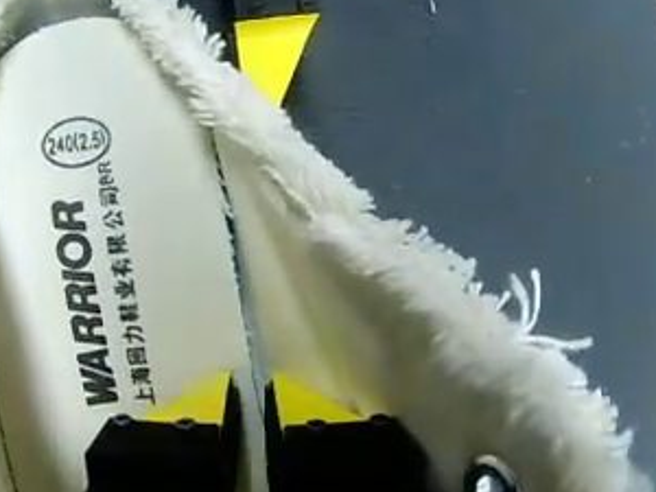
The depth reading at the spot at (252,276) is 10.2 centimetres.
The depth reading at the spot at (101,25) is 8.8 centimetres.
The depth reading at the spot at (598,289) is 15.0 centimetres.
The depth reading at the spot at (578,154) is 14.9 centimetres.
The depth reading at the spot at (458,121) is 14.0 centimetres.
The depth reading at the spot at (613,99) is 15.4 centimetres.
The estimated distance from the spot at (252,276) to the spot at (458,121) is 8.3 centimetres.
